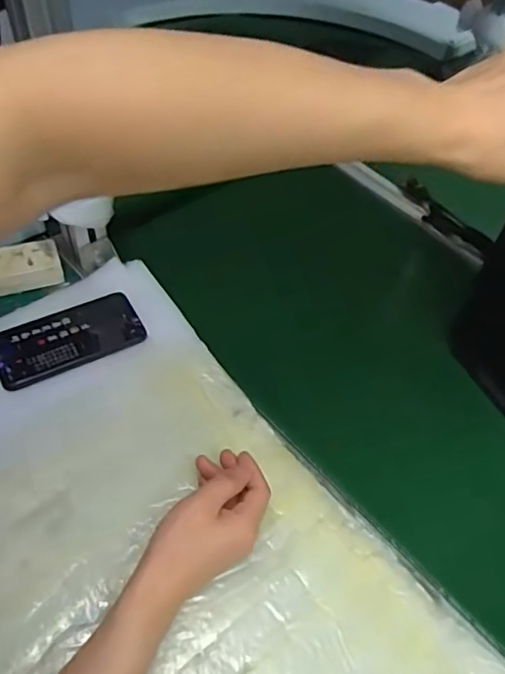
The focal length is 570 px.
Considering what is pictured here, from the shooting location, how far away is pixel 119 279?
687 mm

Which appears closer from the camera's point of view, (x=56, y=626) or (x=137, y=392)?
(x=56, y=626)

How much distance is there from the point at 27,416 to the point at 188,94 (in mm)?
405

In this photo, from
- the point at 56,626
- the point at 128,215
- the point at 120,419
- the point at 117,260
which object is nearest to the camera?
the point at 56,626

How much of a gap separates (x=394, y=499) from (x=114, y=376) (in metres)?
0.451

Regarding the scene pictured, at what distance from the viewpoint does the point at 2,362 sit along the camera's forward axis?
23.67 inches

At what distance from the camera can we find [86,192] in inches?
11.54

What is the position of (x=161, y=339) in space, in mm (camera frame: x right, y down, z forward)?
(-102, 4, 646)

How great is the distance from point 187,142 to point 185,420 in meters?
0.350

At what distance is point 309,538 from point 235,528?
0.097 m

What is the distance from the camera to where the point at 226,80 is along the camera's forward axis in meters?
0.276

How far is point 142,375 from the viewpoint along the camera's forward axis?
613 mm

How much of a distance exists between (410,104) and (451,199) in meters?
0.733

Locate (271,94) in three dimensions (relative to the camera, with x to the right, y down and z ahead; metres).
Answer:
(0.009, -0.120, 0.287)

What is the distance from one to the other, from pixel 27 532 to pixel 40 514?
0.059ft

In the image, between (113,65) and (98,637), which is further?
(98,637)

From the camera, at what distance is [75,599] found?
1.562 feet

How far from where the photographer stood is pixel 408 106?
32.3 centimetres

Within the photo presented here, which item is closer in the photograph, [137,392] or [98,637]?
[98,637]

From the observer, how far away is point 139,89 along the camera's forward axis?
25.8cm

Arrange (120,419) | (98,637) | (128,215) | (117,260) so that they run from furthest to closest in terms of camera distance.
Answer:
(128,215) > (117,260) > (120,419) > (98,637)

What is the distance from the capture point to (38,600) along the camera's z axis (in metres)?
0.472

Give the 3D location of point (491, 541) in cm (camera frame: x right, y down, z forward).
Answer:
(30.5, 26.1, 71.2)
